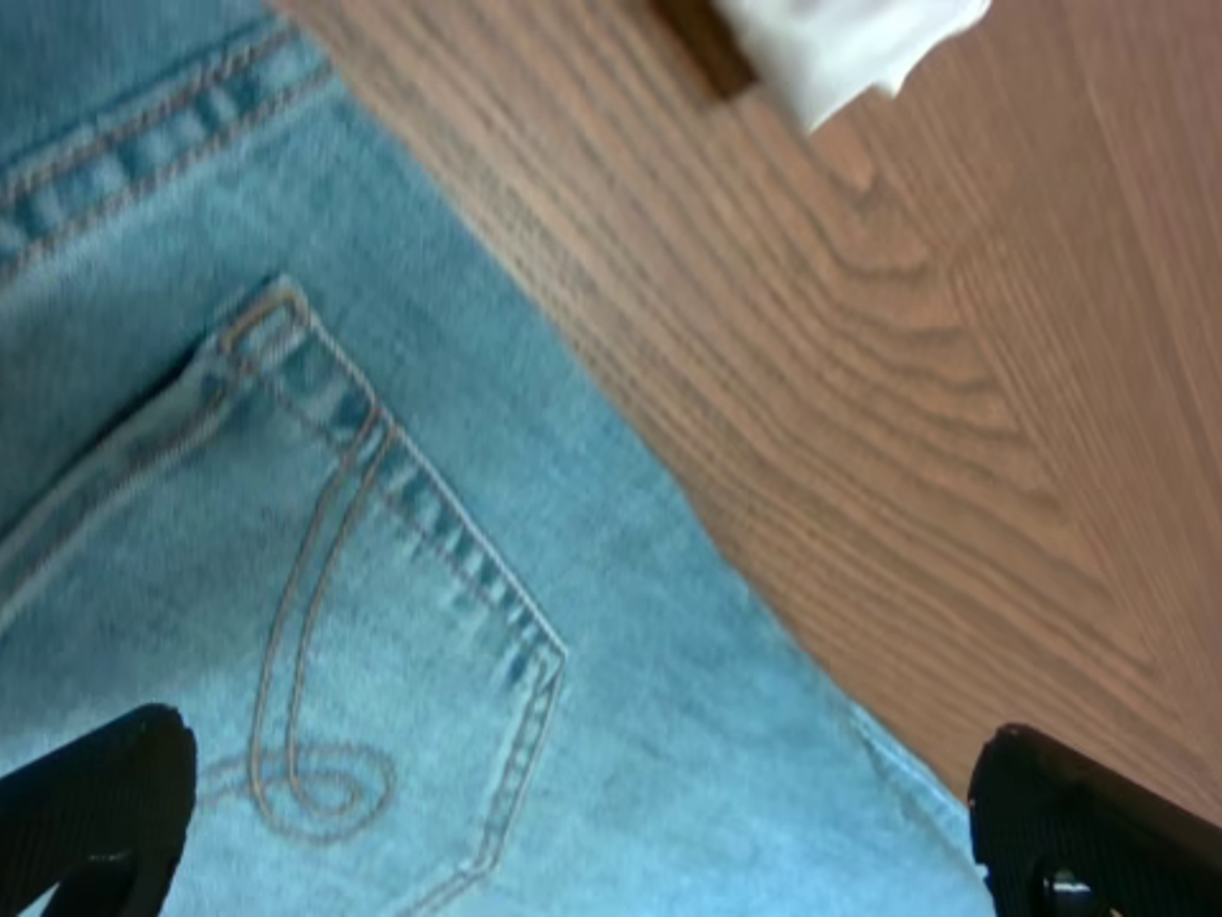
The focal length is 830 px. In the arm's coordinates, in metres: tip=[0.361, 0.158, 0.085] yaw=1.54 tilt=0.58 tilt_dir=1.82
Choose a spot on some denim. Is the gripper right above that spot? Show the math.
Denim: pixel (210, 462)
Going straight down, the gripper lands at: (342, 508)
Gap right in the picture ≈ -0.024 m
Gap up in the picture ≈ 0.014 m
Picture right, in the arm's axes = (cos(yaw), sin(yaw)) = (cos(1.54), sin(1.54)) = (0.031, 1.000)
Picture up, in the arm's axes = (-sin(yaw), cos(yaw)) = (-1.000, 0.031)
Move = gap right × picture right + gap up × picture up = -0.024 × (0.031, 1.000) + 0.014 × (-1.000, 0.031) = (-0.015, -0.024) m
New position = tip + move = (0.361, 0.158) + (-0.015, -0.024) = (0.346, 0.134) m
Length of the move = √((-0.015)² + (-0.024)²) = 0.028 m
Lined up (within 0.02 m)? 0.028 ≥ 0.02, so no
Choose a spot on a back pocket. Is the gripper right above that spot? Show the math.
Back pocket: pixel (255, 576)
Going straight down, the gripper lands at: (342, 508)
Gap right in the picture ≈ -0.019 m
Gap up in the picture ≈ -0.012 m
Picture right, in the arm's axes = (cos(yaw), sin(yaw)) = (cos(1.54), sin(1.54)) = (0.031, 1.000)
Picture up, in the arm's axes = (-sin(yaw), cos(yaw)) = (-1.000, 0.031)
Move = gap right × picture right + gap up × picture up = -0.019 × (0.031, 1.000) + (-0.012) × (-1.000, 0.031) = (0.011, -0.019) m
New position = tip + move = (0.361, 0.158) + (0.011, -0.019) = (0.372, 0.139) m
Length of the move = √(0.011² + (-0.019)²) = 0.022 m
Lined up (within 0.02 m)? 0.022 ≥ 0.02, so no
